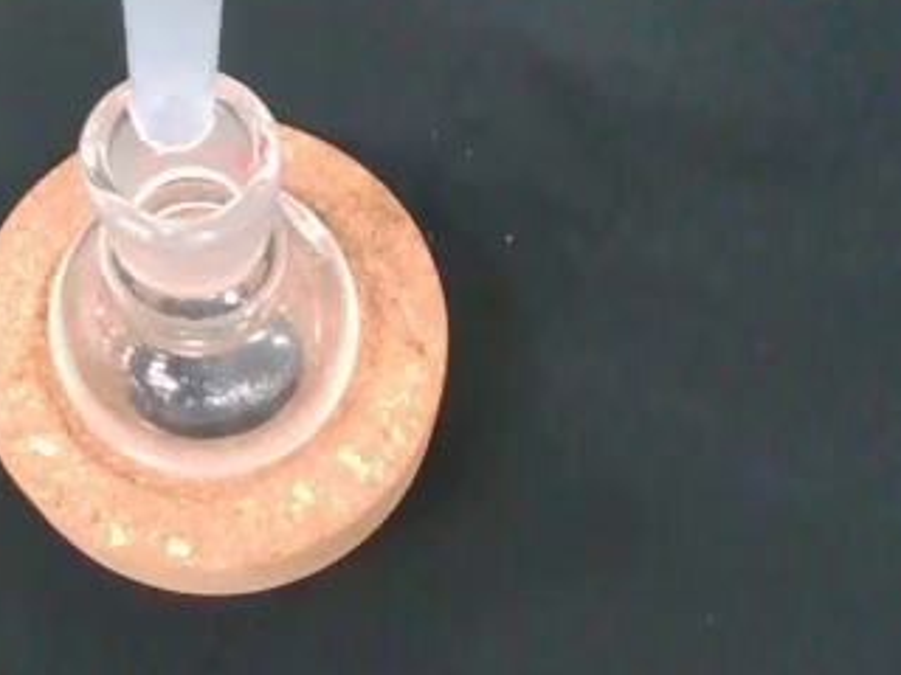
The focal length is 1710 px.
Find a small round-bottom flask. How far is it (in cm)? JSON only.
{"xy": [206, 310], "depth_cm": 25.3}
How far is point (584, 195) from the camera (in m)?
0.318
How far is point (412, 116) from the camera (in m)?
0.321
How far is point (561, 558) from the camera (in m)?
0.300
